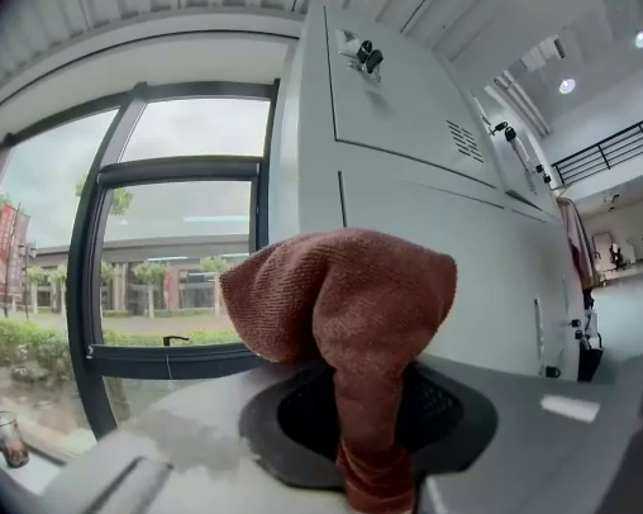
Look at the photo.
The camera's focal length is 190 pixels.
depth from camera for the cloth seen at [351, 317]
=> 0.067 meters
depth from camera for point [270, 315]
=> 0.081 meters
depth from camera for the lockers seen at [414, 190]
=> 0.144 meters
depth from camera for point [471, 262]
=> 0.146 meters
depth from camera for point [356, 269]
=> 0.068 meters
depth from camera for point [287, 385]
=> 0.065 meters
